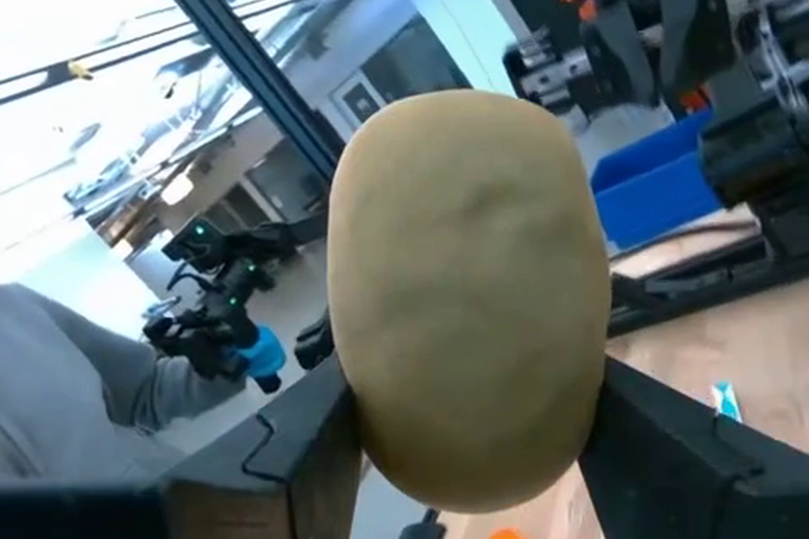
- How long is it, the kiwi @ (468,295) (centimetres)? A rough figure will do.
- 7 centimeters.
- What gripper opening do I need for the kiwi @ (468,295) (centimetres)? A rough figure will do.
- 4 centimeters.
